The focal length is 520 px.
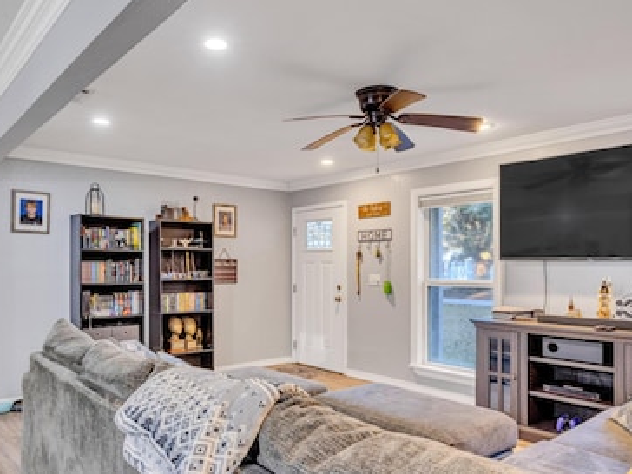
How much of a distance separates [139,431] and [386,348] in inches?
168

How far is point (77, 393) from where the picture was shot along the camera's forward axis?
206 cm

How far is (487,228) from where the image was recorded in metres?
4.72

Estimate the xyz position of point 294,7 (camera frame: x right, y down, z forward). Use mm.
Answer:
(-91, -944, 2219)

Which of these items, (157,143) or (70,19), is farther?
(157,143)

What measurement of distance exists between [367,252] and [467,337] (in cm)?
142

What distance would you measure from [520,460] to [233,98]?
257 cm

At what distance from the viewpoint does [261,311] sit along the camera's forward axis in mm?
6307

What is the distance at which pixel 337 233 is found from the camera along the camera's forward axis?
598 cm

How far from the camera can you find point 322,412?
1243 millimetres

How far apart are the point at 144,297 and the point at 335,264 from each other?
216 cm

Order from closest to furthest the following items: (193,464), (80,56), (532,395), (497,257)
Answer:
(193,464)
(80,56)
(532,395)
(497,257)

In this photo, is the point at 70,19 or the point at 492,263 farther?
the point at 492,263

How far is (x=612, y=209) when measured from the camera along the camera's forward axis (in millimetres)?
3824

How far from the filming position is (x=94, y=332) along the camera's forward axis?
470 cm

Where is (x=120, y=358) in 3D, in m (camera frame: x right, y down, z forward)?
(-0.76, 0.48, 1.98)

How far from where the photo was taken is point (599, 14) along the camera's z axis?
2.31m

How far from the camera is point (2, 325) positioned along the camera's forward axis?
4506 mm

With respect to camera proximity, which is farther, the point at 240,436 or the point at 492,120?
the point at 492,120

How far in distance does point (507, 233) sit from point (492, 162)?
66 centimetres

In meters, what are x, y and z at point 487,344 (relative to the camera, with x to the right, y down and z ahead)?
(1.34, 0.85, 4.02)

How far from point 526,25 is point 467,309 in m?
3.00

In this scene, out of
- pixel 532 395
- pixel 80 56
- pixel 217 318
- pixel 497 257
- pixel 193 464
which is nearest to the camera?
pixel 193 464
